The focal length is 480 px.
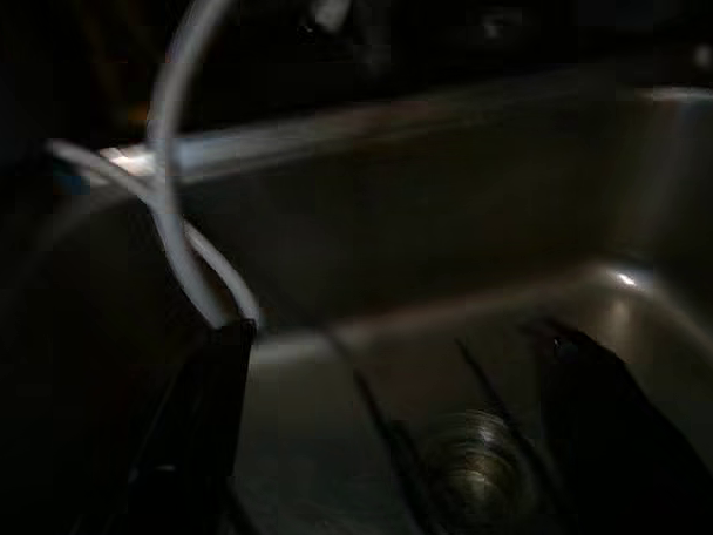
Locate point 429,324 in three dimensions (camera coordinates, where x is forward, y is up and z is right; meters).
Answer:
(0.401, -0.048, 0.062)

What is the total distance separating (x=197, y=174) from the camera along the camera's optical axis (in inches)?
10.78

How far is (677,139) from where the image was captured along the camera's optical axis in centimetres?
32.4

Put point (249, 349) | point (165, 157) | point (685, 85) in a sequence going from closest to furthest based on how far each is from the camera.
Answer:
point (249, 349) < point (165, 157) < point (685, 85)

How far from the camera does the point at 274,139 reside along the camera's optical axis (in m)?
0.279

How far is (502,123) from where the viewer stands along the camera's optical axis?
11.89 inches

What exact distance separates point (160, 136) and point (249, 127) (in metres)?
0.064

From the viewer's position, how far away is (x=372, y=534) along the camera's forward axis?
313 millimetres

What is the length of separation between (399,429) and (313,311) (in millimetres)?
110

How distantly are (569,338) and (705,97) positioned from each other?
0.290 metres

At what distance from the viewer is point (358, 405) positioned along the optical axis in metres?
0.368

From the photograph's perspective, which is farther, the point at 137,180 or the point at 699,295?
the point at 699,295

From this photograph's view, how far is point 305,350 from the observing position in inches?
15.52

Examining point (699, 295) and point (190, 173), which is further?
point (699, 295)

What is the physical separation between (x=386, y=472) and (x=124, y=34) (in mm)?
360

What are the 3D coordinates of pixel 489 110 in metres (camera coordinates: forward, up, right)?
(0.296, 0.098, 0.083)

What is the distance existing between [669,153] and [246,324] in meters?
0.350

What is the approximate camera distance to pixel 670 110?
31.5cm

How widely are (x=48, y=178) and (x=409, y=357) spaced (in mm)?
280

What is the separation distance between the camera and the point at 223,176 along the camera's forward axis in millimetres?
279

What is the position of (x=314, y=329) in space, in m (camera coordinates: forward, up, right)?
(0.388, -0.050, -0.034)

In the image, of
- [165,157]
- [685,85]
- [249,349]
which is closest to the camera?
[249,349]
